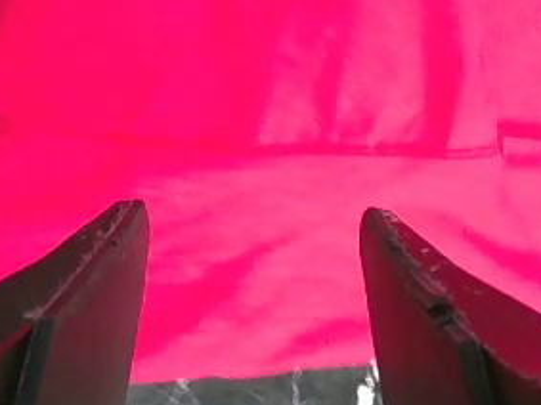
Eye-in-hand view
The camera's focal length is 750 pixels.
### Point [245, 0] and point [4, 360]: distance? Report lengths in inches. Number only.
7.1

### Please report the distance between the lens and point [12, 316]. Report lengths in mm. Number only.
89

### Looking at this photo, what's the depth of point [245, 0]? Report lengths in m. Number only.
0.235

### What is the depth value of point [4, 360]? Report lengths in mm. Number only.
74

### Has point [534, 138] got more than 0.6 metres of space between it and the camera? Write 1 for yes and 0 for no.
0

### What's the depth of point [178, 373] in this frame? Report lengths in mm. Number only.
277

